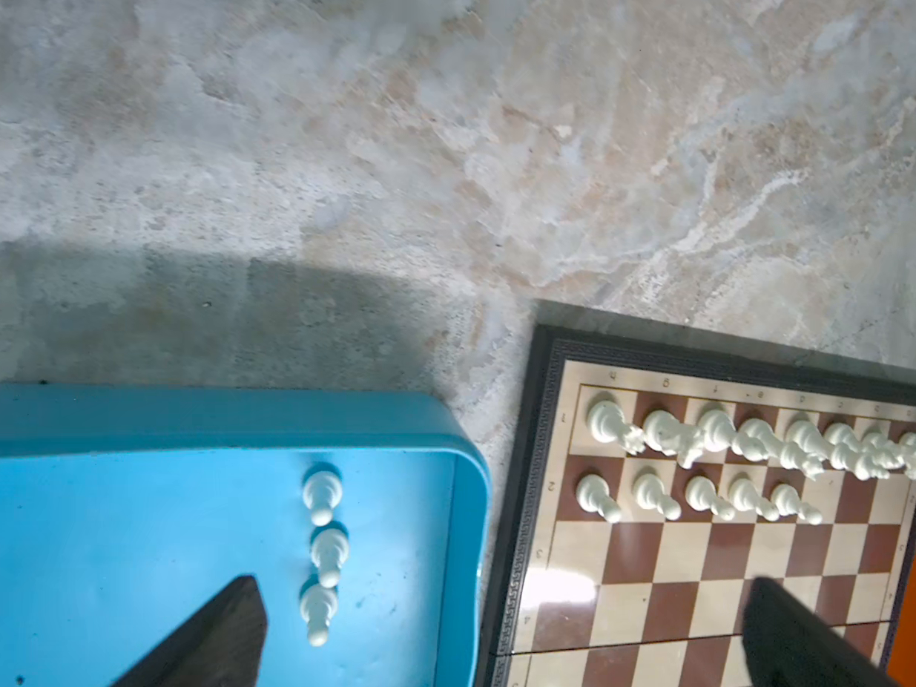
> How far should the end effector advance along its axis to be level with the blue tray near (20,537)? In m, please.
About 0.069m along the axis.
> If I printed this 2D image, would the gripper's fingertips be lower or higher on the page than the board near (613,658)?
In the 2D image, the gripper's fingertips appear higher than the board near (613,658).
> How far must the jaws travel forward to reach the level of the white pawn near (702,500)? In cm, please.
It's 12.4cm.
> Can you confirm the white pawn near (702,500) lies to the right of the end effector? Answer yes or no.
yes
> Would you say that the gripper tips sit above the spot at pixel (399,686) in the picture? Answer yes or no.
Yes.
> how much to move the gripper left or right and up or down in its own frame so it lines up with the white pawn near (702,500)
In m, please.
It's 0.103m right and 0.104m down.
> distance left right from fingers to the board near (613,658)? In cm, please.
Around 5.9cm right.
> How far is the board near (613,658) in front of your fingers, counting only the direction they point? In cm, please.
9.5cm ahead.
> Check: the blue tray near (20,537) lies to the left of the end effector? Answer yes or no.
yes
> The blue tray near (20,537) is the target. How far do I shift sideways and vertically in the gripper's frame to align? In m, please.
The gripper should go 0.173m left and 0.061m down.
